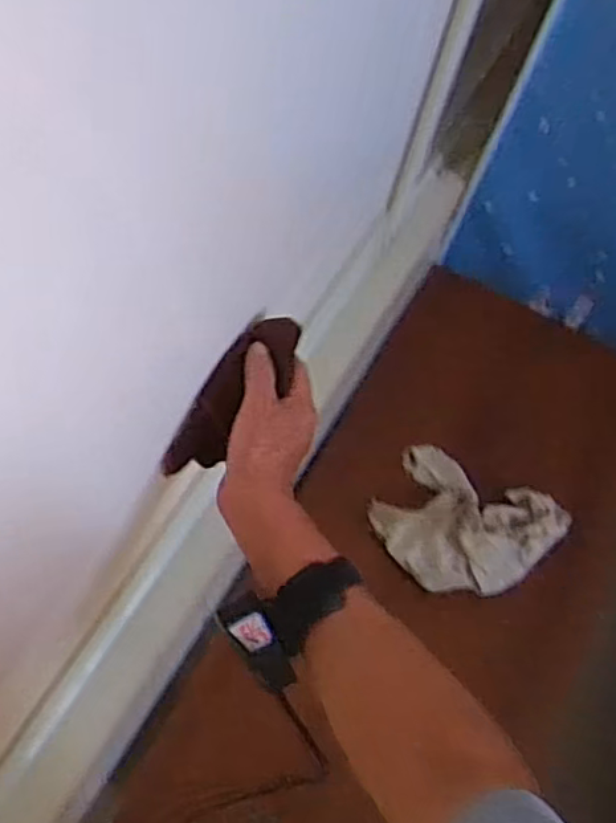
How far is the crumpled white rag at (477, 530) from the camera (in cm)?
94.8
